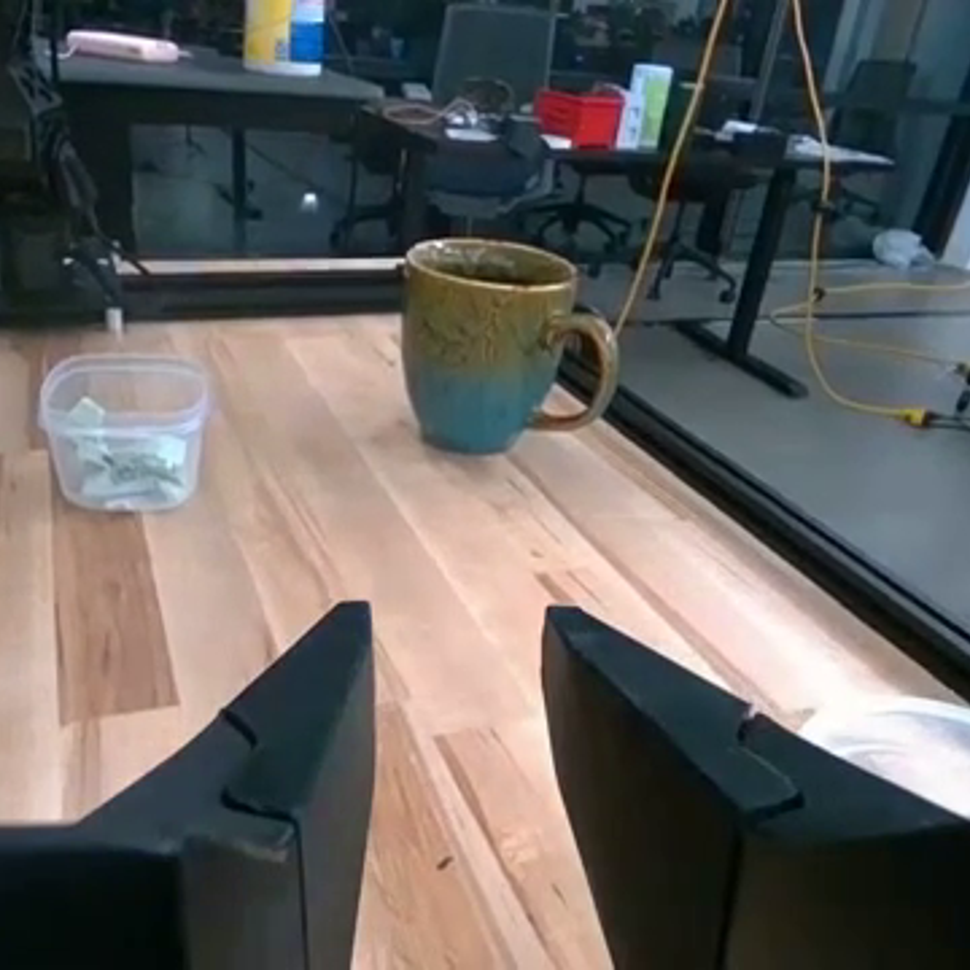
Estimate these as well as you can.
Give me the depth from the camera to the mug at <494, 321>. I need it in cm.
48.0 centimetres
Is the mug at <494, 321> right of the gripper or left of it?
right
